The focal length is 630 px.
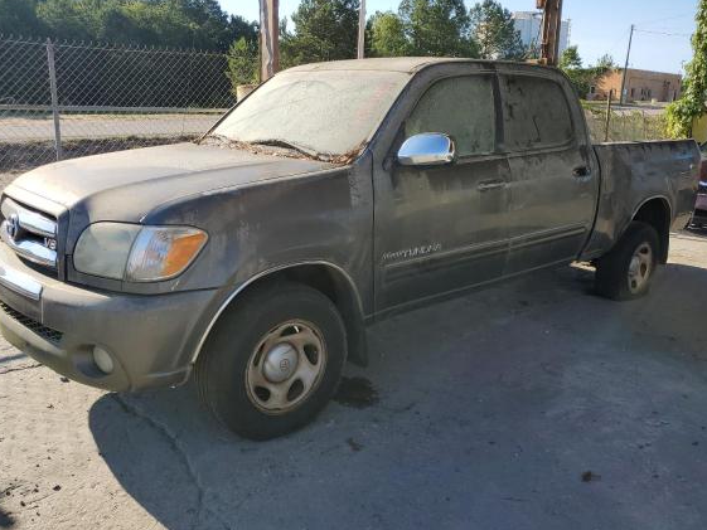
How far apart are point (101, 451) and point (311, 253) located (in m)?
1.45

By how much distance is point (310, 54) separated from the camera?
61726 millimetres

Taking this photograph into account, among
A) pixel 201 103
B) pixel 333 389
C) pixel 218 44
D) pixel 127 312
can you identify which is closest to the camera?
pixel 127 312

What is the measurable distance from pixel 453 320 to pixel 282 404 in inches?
89.9

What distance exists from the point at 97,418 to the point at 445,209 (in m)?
2.32

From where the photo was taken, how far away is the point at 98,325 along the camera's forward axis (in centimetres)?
268

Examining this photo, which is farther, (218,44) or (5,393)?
(218,44)

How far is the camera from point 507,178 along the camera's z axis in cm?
420

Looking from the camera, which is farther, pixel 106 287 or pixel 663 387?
pixel 663 387

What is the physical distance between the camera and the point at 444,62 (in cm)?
391

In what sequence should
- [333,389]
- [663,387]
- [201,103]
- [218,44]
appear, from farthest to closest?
[218,44] → [201,103] → [663,387] → [333,389]

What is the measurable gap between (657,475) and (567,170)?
2343 mm

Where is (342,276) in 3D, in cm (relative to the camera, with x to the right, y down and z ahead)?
(-6, 6, 339)

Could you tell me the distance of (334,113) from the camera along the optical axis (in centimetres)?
378

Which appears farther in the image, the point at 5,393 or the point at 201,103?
the point at 201,103

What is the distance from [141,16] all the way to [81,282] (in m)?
60.1

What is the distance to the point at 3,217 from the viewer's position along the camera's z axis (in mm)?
3409

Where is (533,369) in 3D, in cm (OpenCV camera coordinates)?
(122, 71, 432)

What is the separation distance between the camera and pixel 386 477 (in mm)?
3051

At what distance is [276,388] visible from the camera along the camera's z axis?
3247 millimetres

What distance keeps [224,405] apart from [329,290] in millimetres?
877

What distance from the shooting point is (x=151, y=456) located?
3151 mm

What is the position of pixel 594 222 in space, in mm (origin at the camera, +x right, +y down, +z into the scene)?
(1937, -346, 5085)
